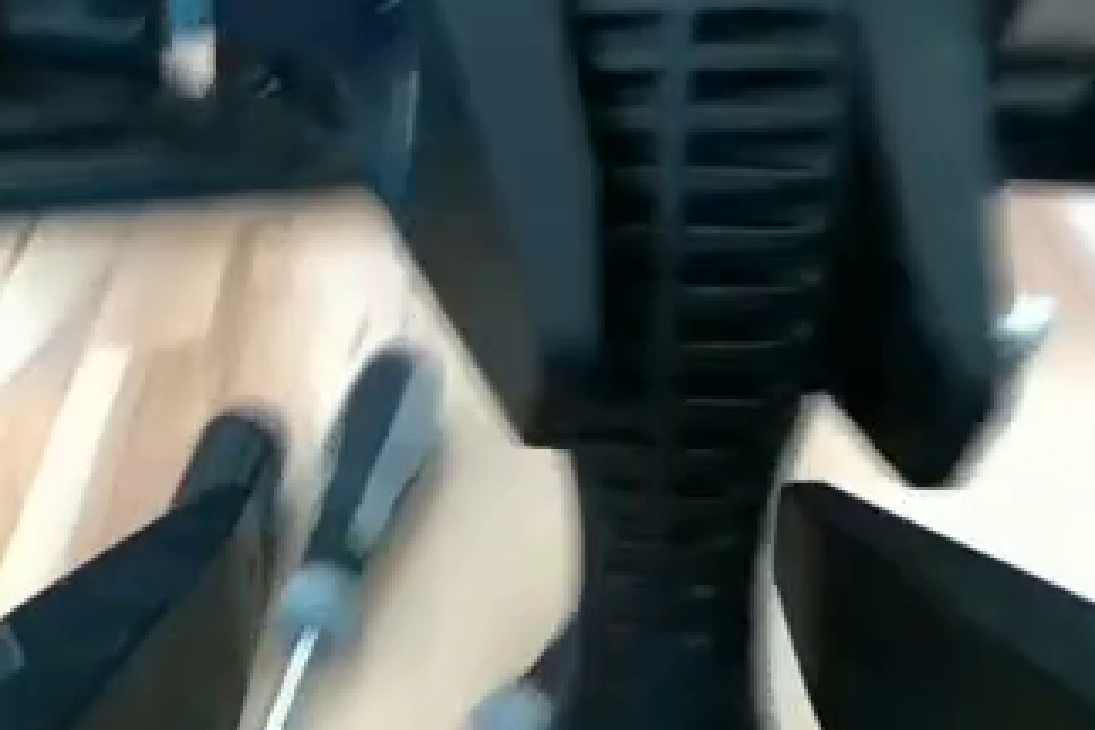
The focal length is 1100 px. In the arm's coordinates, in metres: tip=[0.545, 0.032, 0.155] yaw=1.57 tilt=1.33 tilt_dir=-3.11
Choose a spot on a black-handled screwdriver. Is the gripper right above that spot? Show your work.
Black-handled screwdriver: pixel (691, 228)
Where the gripper would land: (526, 516)
Gap right in the image: about 0.014 m
Gap up in the image: about -0.008 m, after correcting for the viewing angle (in raw pixels, the point is above the landing spot)
Image right, in the arm's axes = (cos(yaw), sin(yaw)) = (cos(1.57), sin(1.57)) = (0.001, 1.000)
Image up, in the arm's axes = (-sin(yaw), cos(yaw)) = (-1.000, 0.001)
Move = gap right * image right + gap up * image up = 0.014 * (0.001, 1.000) + (-0.008) * (-1.000, 0.001) = (0.008, 0.014) m
New position = tip + move = (0.545, 0.032) + (0.008, 0.014) = (0.553, 0.046) m
Length of the move = sqrt(0.008^2 + 0.014^2) = 0.016 m
Lined up (within 0.02 m)? 0.016 < 0.02, so yes
